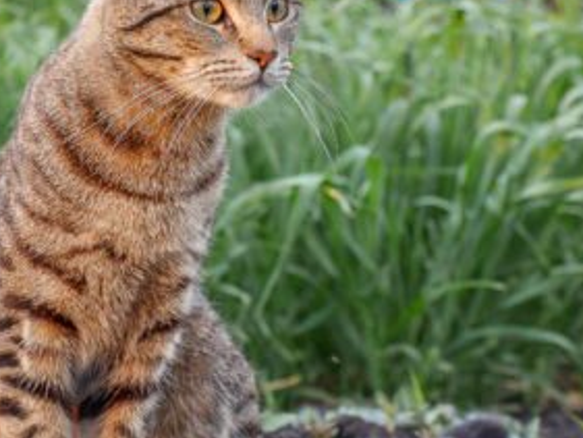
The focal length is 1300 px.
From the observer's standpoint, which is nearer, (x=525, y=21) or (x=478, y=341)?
(x=478, y=341)

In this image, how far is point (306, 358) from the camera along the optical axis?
4.00 metres

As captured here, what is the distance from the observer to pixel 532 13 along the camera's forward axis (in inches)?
193

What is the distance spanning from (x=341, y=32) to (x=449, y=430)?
191cm

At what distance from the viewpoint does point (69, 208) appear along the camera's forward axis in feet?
8.21

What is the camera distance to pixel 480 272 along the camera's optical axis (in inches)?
159

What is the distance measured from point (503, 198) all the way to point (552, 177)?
0.39 metres

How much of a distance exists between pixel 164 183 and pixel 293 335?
4.86ft

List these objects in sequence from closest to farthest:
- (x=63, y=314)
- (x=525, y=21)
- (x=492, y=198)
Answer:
(x=63, y=314) → (x=492, y=198) → (x=525, y=21)

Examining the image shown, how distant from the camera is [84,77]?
8.62 ft

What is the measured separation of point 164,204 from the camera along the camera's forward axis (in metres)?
2.55

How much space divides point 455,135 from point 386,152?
0.91 ft

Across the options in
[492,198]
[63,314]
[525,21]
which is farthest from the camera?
[525,21]

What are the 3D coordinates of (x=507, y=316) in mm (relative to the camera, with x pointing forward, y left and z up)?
(4123, -685, -310)

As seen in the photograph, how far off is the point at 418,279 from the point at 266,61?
1572mm

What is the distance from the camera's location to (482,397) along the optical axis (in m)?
4.05

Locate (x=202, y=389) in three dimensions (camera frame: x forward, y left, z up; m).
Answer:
(2.80, 0.19, -0.37)

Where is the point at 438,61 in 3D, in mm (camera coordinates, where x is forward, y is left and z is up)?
(4683, -530, 568)

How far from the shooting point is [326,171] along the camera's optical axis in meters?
3.65

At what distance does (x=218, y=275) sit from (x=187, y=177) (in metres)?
1.20

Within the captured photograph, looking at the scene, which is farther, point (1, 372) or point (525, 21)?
point (525, 21)

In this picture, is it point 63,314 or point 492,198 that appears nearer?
point 63,314

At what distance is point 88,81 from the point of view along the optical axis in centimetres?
262
